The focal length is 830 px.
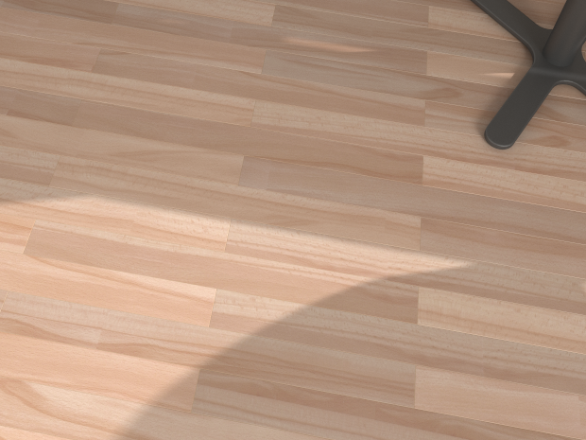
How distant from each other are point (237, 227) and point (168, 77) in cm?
46

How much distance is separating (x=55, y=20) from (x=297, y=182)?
79 centimetres

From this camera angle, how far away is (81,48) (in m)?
2.06

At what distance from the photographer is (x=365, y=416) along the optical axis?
1657mm

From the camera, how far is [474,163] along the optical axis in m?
1.99

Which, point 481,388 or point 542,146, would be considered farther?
point 542,146

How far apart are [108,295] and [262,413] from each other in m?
0.39

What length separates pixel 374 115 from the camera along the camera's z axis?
2.04 m

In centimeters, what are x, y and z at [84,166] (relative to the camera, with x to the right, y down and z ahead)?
(-47, -12, 188)

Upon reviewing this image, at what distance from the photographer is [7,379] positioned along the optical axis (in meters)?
1.62

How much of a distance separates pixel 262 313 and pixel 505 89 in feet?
2.89

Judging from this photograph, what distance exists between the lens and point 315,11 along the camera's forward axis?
7.23 ft

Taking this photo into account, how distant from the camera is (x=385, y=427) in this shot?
5.42 ft

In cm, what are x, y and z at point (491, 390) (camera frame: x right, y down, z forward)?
(38, 32, 171)

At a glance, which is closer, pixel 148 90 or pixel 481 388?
pixel 481 388

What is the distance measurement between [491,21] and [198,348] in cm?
121

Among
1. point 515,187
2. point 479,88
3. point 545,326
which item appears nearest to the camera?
point 545,326

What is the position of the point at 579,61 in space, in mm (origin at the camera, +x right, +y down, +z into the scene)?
(745, -412, 2167)

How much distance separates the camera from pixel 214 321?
1722 millimetres

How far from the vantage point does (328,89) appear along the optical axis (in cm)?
206

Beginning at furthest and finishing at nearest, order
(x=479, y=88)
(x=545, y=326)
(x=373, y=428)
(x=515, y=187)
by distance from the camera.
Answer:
1. (x=479, y=88)
2. (x=515, y=187)
3. (x=545, y=326)
4. (x=373, y=428)

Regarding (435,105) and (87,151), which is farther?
(435,105)

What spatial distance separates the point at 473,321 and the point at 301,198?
444mm
